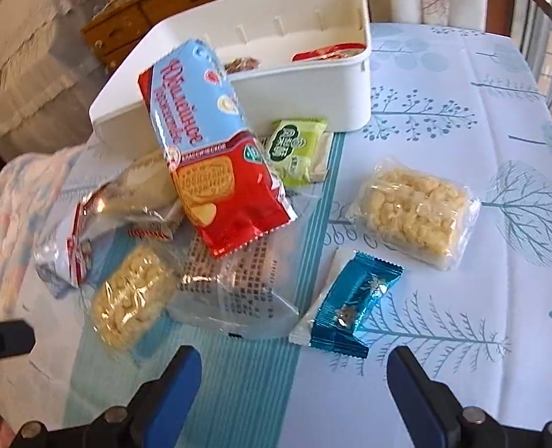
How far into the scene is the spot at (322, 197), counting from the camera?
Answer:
26.1 cm.
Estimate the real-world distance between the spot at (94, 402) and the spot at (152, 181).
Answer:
21.6 cm.
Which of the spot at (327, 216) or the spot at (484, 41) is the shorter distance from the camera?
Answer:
The spot at (327, 216).
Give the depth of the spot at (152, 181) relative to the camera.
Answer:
26.4 cm.
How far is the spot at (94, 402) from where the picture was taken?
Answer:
23.3 cm.
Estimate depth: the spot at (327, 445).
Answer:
16.8 cm.
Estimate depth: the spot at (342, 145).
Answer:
28.3 cm.
